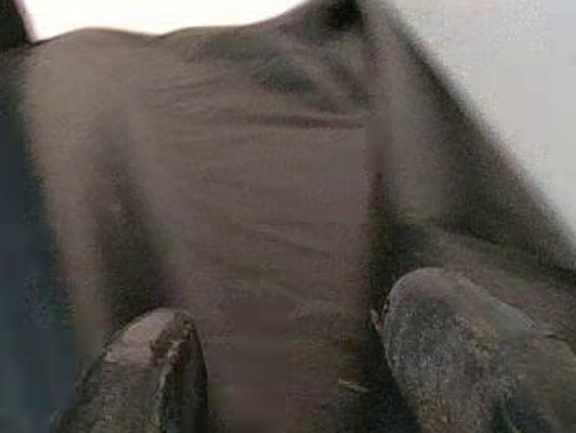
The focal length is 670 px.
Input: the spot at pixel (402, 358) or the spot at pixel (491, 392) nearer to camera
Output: The nearer one is the spot at pixel (491, 392).
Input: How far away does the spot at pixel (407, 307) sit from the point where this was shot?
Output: Depth: 9.6 cm.
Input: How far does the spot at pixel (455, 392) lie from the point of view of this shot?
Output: Its depth is about 8.0 cm.
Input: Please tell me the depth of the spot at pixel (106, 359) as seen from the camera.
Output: That's 7.8 cm.
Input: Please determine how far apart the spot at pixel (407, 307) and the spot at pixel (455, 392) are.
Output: It comes to 1.8 cm.
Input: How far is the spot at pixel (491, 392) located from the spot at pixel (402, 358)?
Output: I get 2.6 cm.
